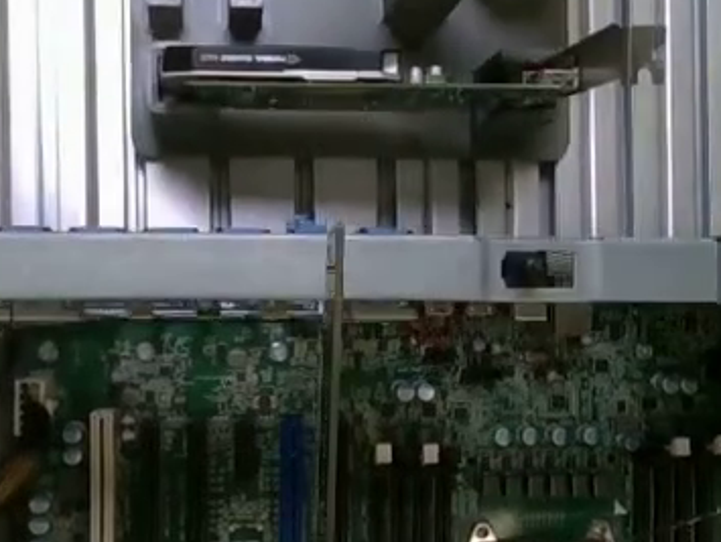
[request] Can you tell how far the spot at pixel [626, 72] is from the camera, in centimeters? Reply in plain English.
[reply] Seen from the camera, the spot at pixel [626, 72] lies at a depth of 28.7 centimetres.
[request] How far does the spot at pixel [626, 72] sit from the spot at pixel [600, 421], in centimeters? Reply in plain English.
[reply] The 3D distance between the spot at pixel [600, 421] and the spot at pixel [626, 72] comes to 16.6 centimetres.
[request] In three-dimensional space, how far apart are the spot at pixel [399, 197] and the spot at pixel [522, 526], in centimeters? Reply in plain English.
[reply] The direct distance between the spot at pixel [399, 197] and the spot at pixel [522, 526] works out to 16.3 centimetres.
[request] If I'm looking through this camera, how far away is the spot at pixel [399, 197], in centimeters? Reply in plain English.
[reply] Measured from the camera, the spot at pixel [399, 197] is 38.9 centimetres away.
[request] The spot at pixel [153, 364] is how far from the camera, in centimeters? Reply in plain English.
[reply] The depth of the spot at pixel [153, 364] is 34.1 centimetres.
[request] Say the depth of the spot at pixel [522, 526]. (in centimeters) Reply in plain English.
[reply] The distance between the lens and the spot at pixel [522, 526] is 36.8 centimetres.
